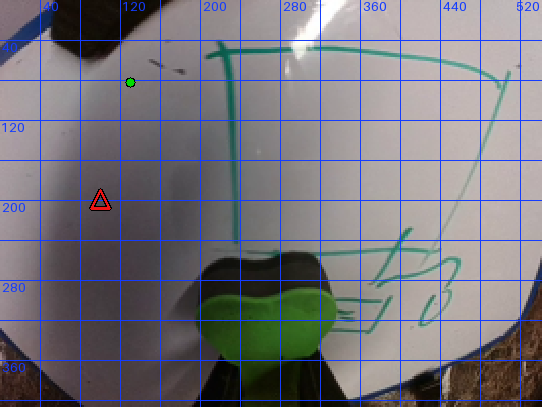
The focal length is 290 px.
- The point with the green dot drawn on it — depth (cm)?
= 6.5
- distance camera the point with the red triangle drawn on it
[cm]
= 7.8
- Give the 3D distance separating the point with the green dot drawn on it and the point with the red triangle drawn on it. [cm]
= 3.6
